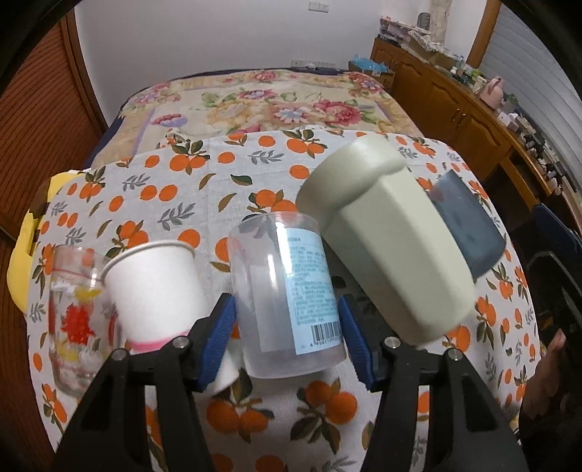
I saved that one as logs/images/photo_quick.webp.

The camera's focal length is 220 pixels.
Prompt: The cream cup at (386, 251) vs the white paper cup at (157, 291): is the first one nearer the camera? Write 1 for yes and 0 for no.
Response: 0

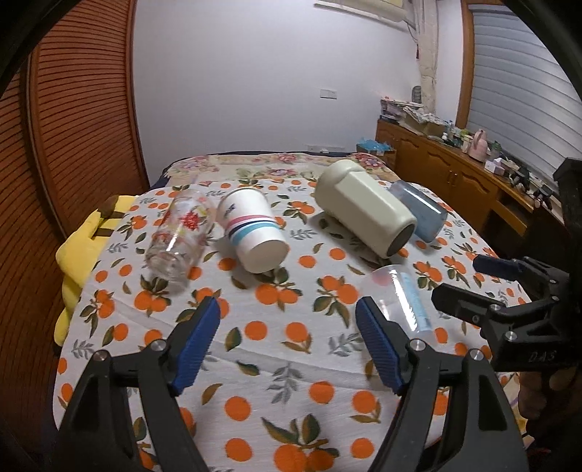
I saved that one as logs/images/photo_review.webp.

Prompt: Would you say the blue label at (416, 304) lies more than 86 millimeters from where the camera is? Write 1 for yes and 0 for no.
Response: 1

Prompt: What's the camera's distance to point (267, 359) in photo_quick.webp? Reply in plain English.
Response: Maybe 87 millimeters.

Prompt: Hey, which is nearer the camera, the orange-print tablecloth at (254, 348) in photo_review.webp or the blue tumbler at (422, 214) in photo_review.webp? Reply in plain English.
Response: Going with the orange-print tablecloth.

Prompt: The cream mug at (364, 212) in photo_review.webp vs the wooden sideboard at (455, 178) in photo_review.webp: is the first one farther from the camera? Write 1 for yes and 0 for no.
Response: 0

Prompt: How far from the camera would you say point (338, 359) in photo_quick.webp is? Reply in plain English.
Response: 94 millimeters from the camera.

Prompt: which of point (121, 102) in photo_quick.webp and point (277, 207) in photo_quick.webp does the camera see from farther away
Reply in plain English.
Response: I think point (121, 102) in photo_quick.webp.

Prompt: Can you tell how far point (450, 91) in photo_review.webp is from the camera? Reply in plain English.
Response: The camera is 1292 millimeters from point (450, 91) in photo_review.webp.

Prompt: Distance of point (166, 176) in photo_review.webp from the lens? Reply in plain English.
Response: Roughly 1058 millimeters from the viewpoint.

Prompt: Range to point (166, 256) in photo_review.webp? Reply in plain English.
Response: I'd say 199 millimeters.

